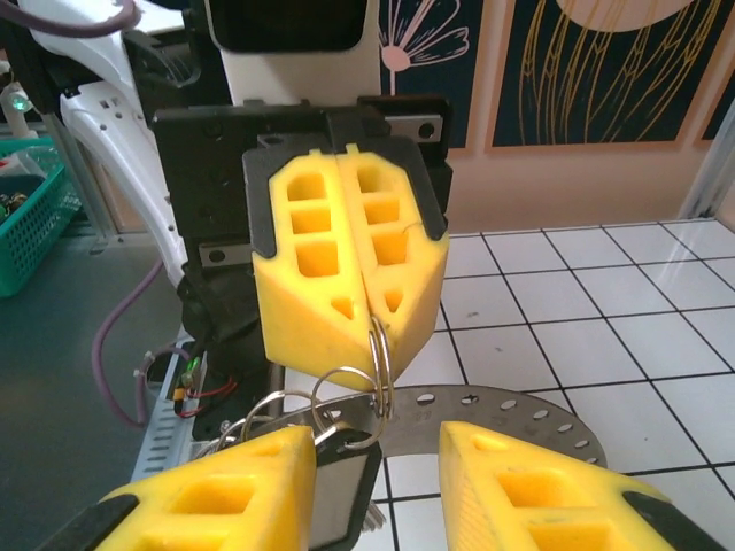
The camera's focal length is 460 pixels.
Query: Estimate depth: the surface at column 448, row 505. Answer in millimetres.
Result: 87
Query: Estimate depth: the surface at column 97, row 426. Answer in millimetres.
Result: 456
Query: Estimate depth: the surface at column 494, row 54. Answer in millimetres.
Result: 633
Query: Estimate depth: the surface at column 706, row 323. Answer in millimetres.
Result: 561
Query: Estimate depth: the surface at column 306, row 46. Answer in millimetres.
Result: 134
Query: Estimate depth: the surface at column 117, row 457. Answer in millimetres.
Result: 430
